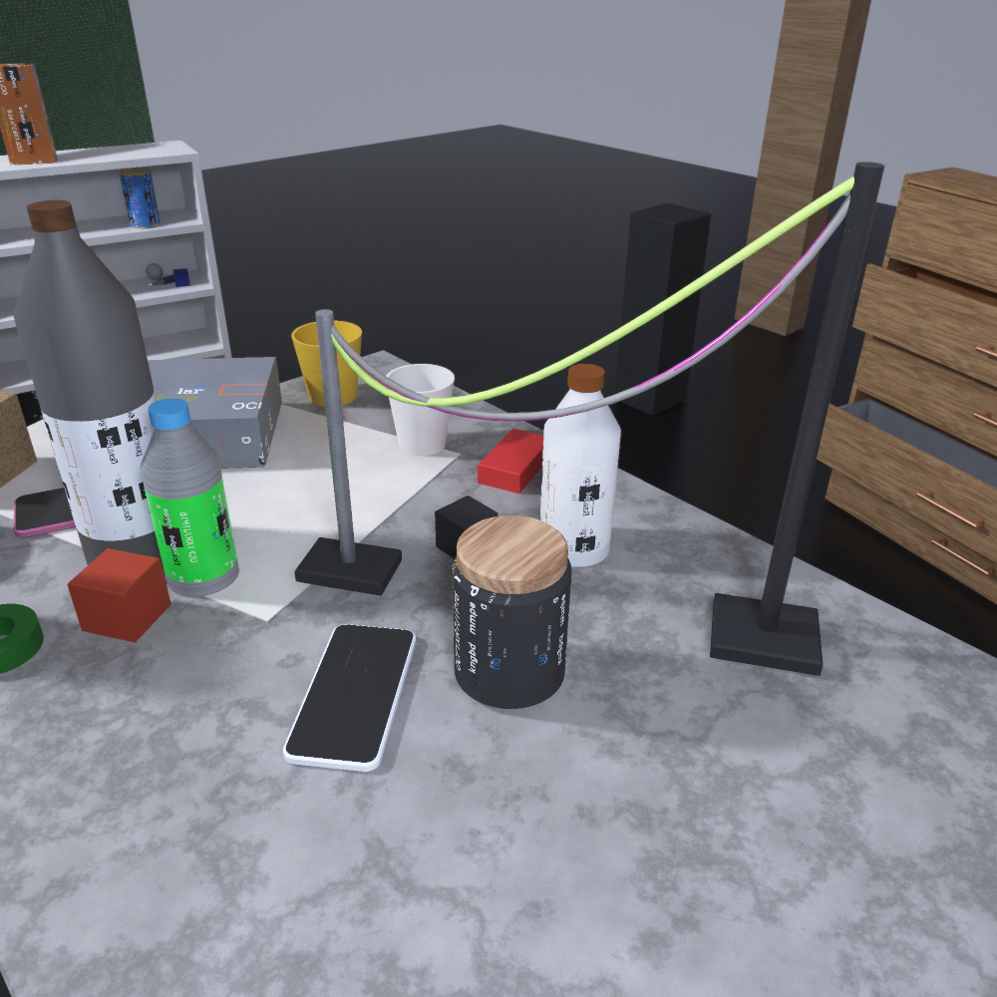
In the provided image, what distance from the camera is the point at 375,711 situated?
25.24 inches

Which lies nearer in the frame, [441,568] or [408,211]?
[441,568]

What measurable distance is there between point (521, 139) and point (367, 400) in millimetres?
5682

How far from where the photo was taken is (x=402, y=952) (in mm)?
498

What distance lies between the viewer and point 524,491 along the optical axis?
2.997 feet

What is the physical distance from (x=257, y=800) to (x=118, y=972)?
0.13 meters

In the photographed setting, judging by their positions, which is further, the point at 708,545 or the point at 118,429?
the point at 708,545

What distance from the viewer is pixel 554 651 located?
0.64 meters

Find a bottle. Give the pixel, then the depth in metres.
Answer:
(89, 382), 0.684 metres

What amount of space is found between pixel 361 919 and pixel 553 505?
0.38 meters

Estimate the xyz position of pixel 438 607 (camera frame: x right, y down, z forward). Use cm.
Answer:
(-5.1, 9.3, 75.4)

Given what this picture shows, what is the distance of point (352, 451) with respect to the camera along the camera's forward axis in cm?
97.8

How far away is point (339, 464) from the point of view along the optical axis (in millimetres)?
725

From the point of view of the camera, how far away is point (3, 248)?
1877 millimetres

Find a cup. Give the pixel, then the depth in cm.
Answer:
(421, 421), 94.0 cm

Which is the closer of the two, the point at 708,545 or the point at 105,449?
the point at 105,449

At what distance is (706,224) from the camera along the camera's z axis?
2428mm

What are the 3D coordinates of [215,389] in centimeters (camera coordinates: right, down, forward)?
(-30.9, -11.9, 96.8)

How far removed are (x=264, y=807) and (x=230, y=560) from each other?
252mm
